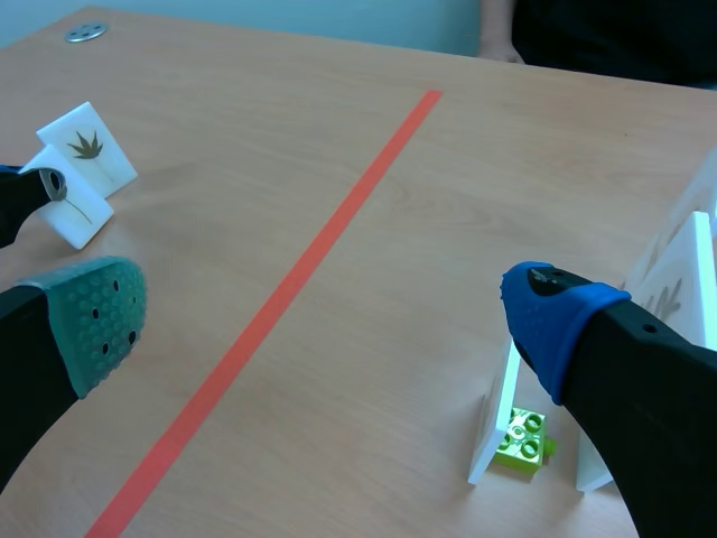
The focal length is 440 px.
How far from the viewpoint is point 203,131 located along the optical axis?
0.543 meters

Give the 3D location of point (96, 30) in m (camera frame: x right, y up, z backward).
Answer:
(-0.484, 0.425, -0.777)

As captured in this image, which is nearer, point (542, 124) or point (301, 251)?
point (301, 251)

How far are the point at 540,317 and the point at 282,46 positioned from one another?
0.678 metres

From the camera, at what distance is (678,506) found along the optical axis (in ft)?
0.220

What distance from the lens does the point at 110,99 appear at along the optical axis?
621mm

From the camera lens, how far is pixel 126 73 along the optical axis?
0.665 m

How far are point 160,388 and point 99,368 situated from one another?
0.268m

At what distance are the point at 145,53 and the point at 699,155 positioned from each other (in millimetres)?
776

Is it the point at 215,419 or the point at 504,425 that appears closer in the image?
the point at 504,425

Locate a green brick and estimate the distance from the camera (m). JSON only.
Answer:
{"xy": [521, 437], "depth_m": 0.269}

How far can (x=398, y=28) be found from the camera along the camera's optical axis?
102.5 centimetres

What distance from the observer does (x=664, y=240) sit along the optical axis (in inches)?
10.40

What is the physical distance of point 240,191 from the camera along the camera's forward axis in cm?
46.7

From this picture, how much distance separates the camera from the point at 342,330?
352 millimetres

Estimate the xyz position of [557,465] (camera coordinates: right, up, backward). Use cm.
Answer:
(12.3, -12.7, -27.7)

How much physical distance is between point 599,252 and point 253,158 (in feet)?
1.209
